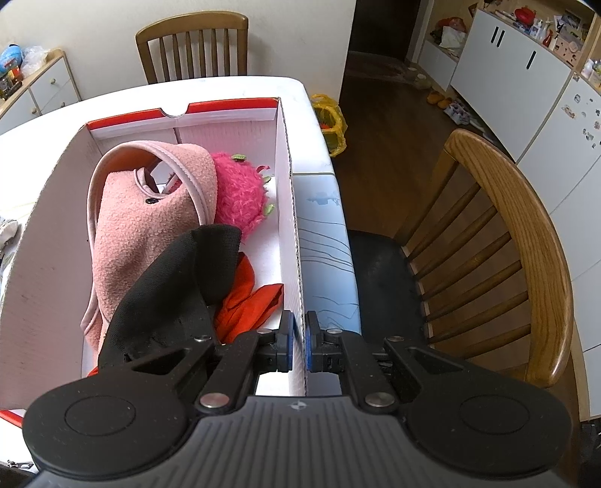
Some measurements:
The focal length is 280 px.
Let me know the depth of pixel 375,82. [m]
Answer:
1.998
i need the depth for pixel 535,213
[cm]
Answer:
30.9
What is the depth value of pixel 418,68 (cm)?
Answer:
215.0
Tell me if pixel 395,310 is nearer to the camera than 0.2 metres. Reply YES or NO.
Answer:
NO
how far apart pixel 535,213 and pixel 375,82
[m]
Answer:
2.193
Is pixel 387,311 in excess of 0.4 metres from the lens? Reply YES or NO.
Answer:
YES
